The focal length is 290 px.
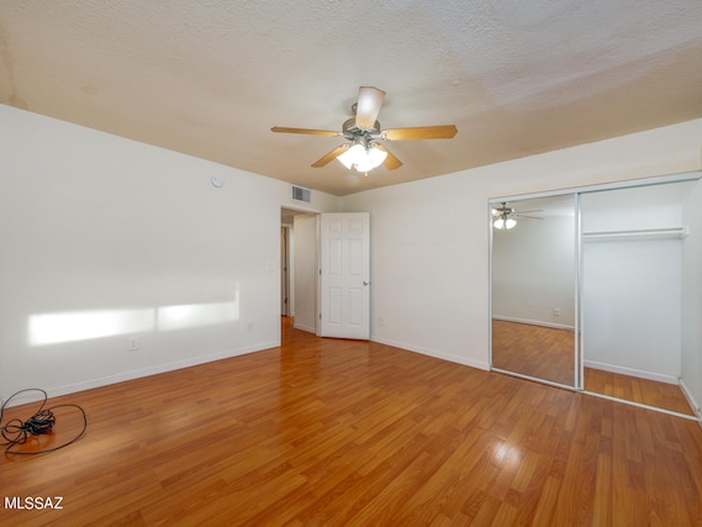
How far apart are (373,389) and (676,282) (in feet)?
10.4

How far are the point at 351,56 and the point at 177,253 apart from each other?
109 inches

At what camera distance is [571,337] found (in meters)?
2.95

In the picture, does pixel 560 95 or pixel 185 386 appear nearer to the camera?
pixel 560 95

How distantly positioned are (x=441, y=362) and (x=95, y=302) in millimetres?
3827

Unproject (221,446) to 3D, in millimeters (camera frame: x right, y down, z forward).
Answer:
(-877, 1237, 1934)

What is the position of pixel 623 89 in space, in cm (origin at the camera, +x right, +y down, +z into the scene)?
(186, -119, 195)

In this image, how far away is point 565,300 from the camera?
3.00 m

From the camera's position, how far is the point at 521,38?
1.50 metres

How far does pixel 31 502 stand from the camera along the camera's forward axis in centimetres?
146

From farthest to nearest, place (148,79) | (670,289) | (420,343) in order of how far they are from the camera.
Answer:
(420,343), (670,289), (148,79)

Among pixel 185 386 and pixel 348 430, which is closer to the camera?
pixel 348 430

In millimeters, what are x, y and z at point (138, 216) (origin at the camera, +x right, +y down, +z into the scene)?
(-2208, -487, 2968)

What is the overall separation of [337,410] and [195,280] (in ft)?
7.41

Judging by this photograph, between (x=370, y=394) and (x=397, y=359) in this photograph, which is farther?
(x=397, y=359)

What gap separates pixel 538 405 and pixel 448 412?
2.87 ft

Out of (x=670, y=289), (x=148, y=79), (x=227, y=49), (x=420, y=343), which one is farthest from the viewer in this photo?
(x=420, y=343)

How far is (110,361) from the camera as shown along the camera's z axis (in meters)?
2.80

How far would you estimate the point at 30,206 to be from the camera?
2407 millimetres

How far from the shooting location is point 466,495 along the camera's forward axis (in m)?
1.56

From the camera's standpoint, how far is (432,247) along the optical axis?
396 cm

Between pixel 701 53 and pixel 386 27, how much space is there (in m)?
1.80

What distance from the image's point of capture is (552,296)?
3135 mm
